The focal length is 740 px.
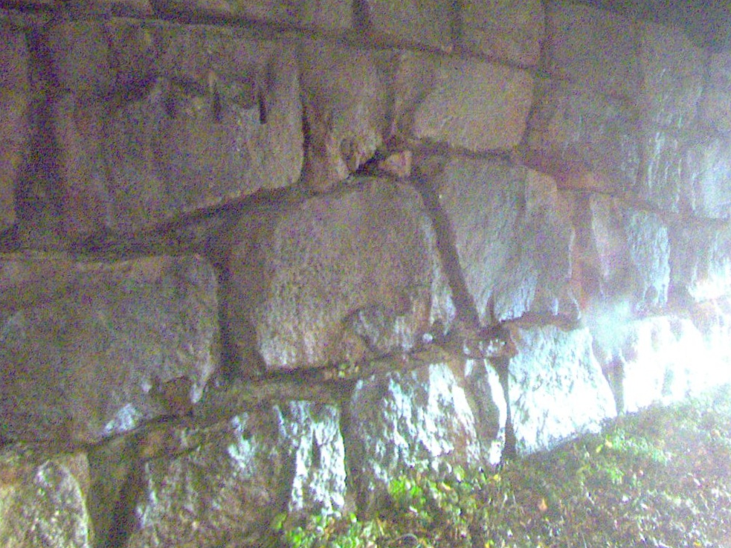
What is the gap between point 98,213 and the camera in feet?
8.06

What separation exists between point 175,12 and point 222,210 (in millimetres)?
737

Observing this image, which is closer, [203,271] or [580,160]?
[203,271]

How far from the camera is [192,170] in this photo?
2610 millimetres

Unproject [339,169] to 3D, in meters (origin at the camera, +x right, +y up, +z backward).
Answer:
(-0.11, 0.42, -3.05)

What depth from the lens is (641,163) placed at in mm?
4373

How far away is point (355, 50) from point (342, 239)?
771 millimetres

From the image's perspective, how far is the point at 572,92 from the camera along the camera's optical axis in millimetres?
3991

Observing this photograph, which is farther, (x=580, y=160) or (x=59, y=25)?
(x=580, y=160)

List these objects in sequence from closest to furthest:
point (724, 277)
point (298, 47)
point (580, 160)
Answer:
point (298, 47) < point (580, 160) < point (724, 277)

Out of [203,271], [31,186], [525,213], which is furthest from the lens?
[525,213]

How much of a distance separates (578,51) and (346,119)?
180cm

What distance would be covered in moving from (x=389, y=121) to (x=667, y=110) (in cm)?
238

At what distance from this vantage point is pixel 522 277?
3.77 meters

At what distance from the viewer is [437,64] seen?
336cm

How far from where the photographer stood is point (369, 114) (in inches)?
122

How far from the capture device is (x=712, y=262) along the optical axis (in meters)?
4.86

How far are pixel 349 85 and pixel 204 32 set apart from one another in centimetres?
66

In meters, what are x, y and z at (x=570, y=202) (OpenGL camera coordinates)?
(1.16, 0.39, -4.09)

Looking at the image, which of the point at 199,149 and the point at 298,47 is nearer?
the point at 199,149

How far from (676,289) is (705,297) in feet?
1.40

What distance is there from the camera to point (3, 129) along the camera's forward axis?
227 centimetres

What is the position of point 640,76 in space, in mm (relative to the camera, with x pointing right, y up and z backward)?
(1771, 1215, -4574)
